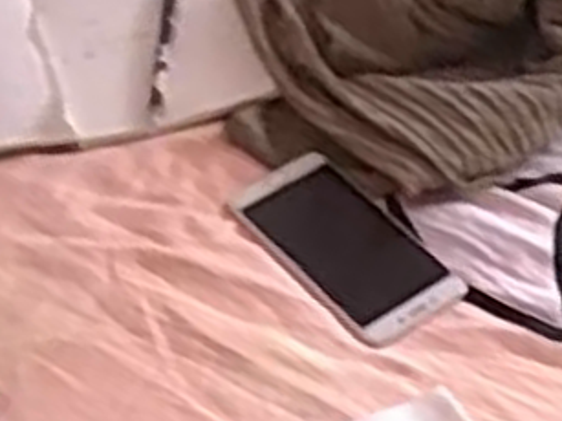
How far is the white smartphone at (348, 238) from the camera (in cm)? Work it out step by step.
Opposite edges: (268, 176), (423, 322)
Actual span across the view ≈ 12.9 cm
Apparent span = √((423 - 268)² + (322 - 176)²) = 213 px
Focal length ≈ 1300 px
Distance = focal length × actual span / apparent span = 1300 × 12.9 / 213 = 78.7 cm
